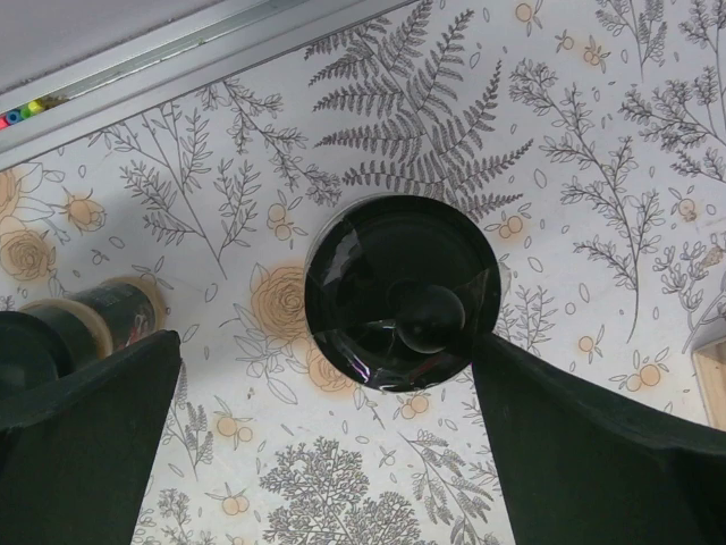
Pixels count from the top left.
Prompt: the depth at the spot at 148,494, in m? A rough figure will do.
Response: That's 0.26 m.

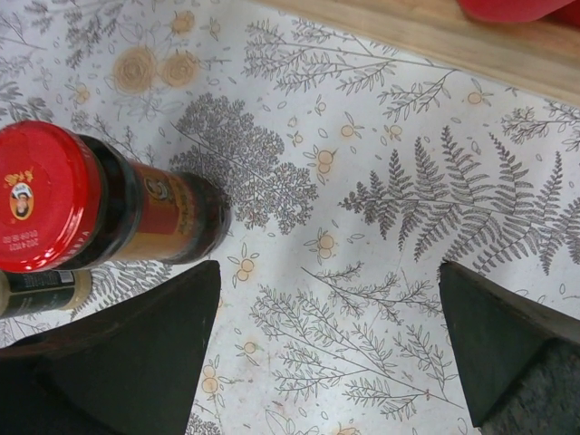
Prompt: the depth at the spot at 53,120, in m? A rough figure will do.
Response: That's 0.35 m.

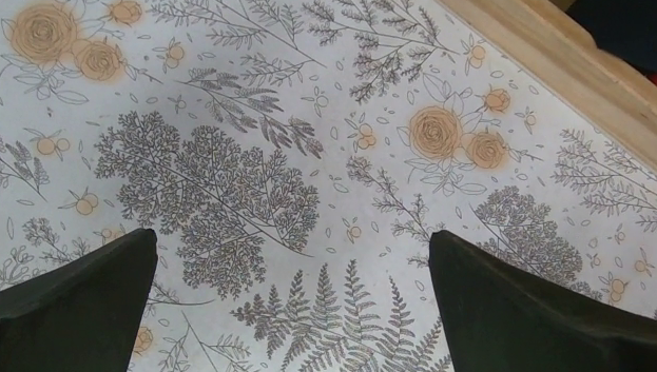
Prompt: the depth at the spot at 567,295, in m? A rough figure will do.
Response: That's 0.10 m.

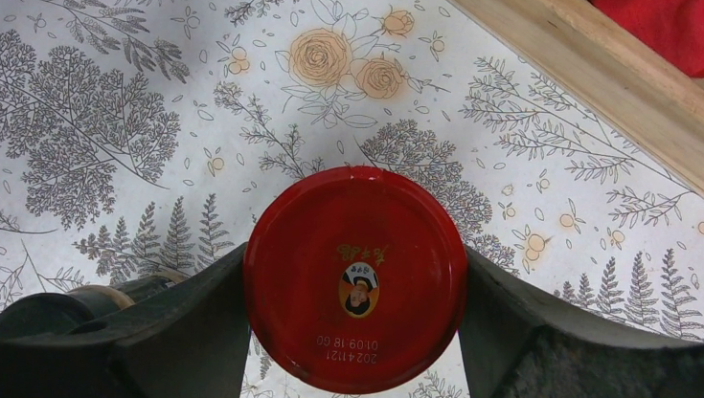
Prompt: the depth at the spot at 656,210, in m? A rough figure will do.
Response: That's 0.26 m.

